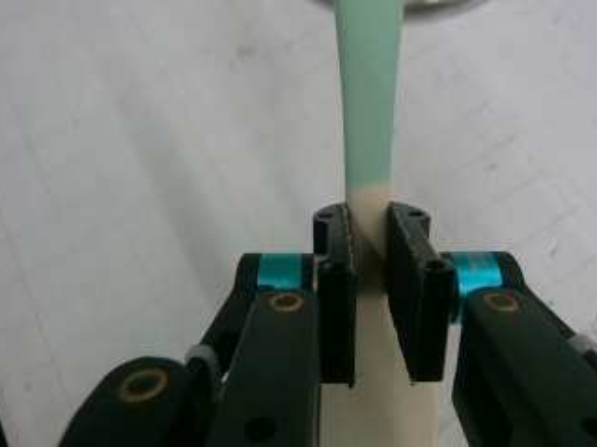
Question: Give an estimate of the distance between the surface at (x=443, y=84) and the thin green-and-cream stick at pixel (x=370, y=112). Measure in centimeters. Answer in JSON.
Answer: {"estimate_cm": 10.7}

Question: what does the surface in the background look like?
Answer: it's a whitish surface with faint lines and some scuff marks.

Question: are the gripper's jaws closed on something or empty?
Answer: they're closed around a two-tone utensil-like handle.

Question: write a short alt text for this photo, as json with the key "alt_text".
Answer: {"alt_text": "a black robot gripper holding a long mint green and cream object above a scuffed white surface"}

